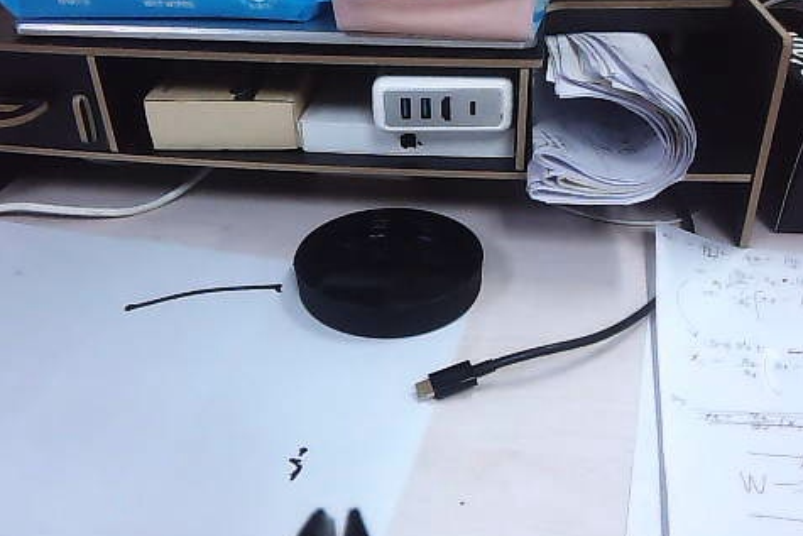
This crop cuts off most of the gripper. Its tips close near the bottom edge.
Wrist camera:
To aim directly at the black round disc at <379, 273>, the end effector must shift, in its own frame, down.
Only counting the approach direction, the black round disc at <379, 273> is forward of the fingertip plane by 263 millimeters.
